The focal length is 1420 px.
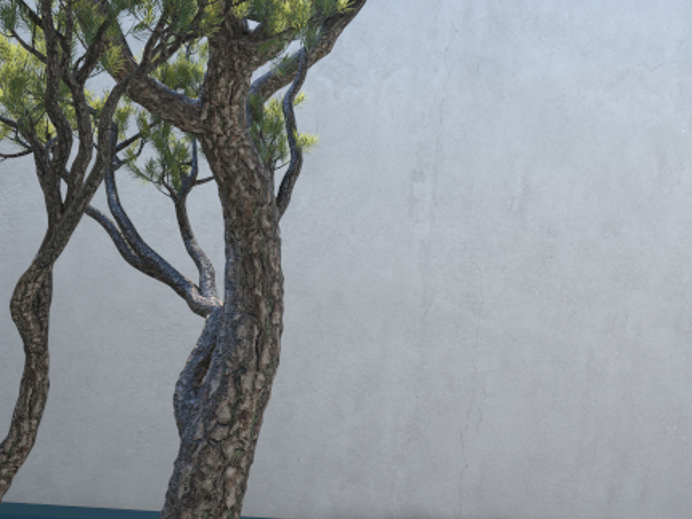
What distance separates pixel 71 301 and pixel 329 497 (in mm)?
1321

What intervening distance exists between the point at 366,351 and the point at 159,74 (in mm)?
2482

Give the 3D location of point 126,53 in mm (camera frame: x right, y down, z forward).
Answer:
(-440, -414, 2953)

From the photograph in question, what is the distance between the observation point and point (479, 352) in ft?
19.7

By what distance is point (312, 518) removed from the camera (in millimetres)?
5940

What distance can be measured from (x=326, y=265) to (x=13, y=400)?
4.46 feet

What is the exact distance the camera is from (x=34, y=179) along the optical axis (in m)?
5.84

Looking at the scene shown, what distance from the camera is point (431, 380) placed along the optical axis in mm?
5991

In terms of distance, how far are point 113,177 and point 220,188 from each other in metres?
0.58

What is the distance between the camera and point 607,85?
19.9 feet

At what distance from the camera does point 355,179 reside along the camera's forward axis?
597 centimetres

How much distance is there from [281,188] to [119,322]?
110 inches

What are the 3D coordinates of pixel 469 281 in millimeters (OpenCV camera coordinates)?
(524, 95, 6011)

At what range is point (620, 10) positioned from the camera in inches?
239

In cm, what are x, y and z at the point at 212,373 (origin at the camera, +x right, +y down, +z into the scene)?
(-27, 24, 297)

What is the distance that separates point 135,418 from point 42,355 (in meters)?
3.08

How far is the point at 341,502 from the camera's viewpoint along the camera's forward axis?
595 cm

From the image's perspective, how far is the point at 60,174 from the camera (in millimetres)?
2603
